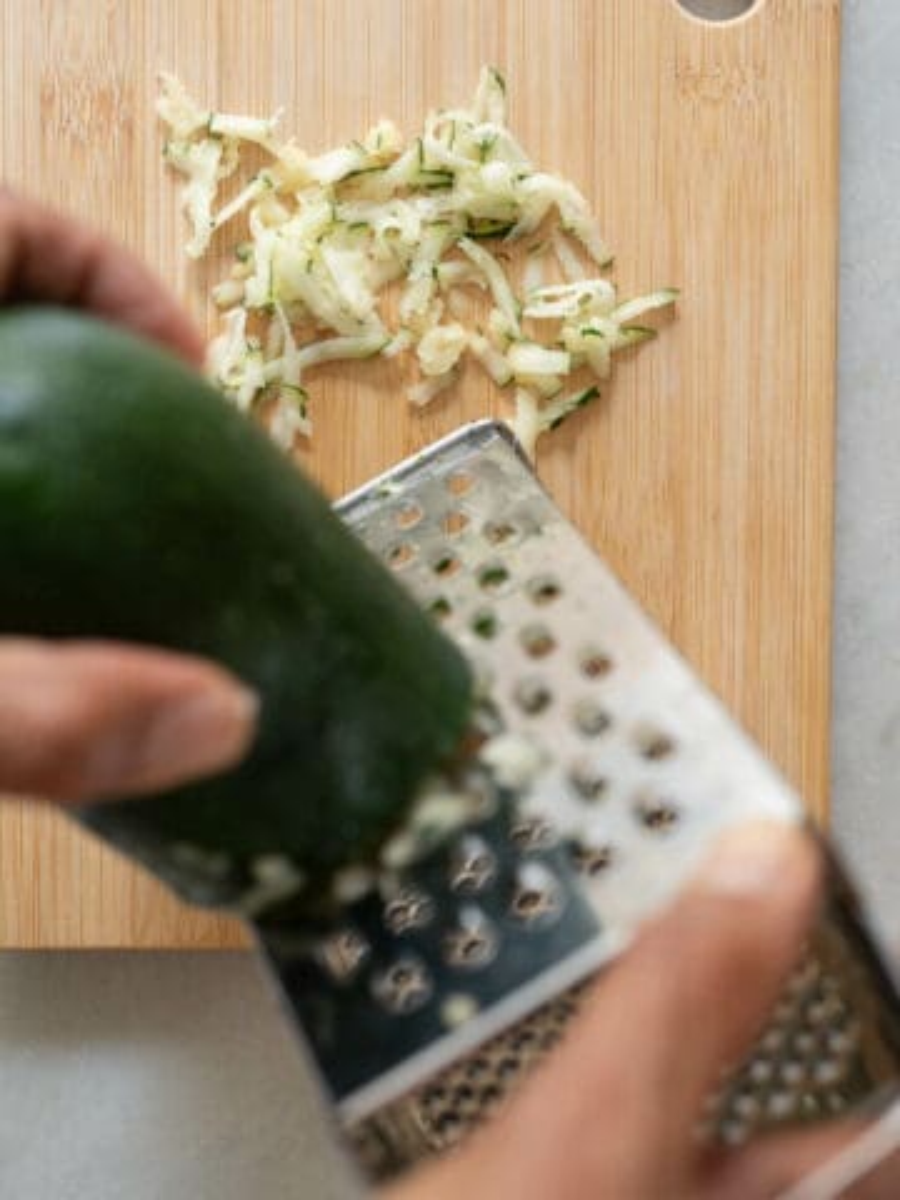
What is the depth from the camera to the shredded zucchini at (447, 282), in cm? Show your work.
Opposite edges: (208, 292), (676, 292)
Real size parallel to the image plane: about 11.4 cm
Size in pixels = 676 - 208 = 468 px
Focal length: about 1680 px
Depth = focal length * real size / size in pixels = 1680 * 11.4 / 468 = 40.9 cm
